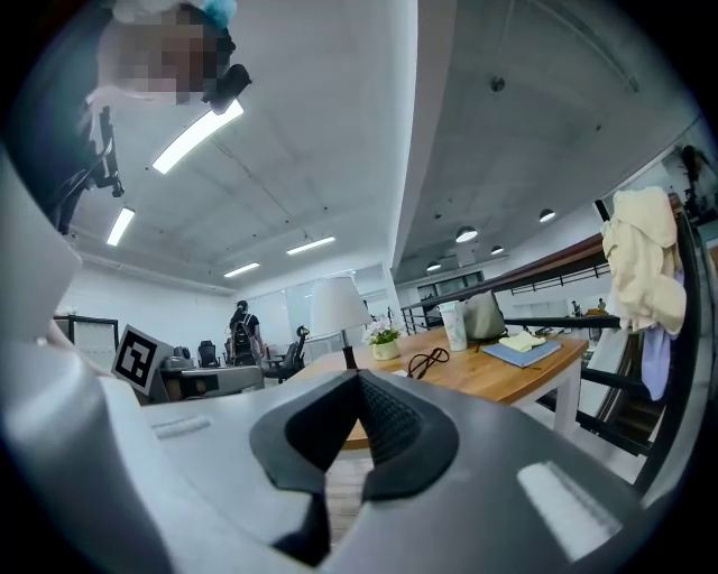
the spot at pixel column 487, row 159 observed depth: 2432 mm.
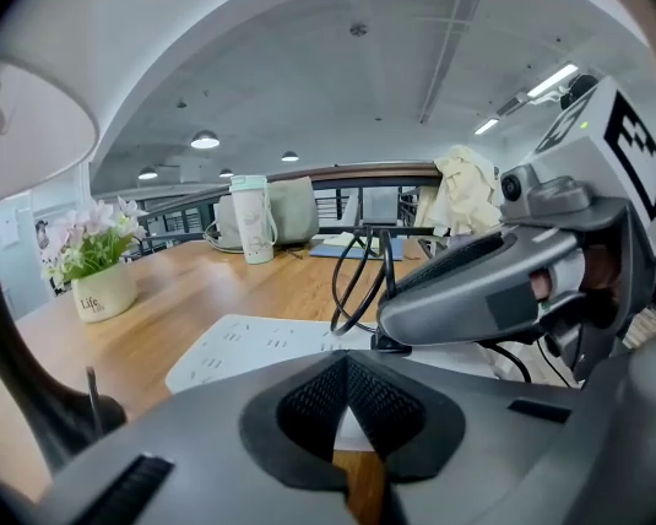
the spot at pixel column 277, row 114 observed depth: 3767 mm.
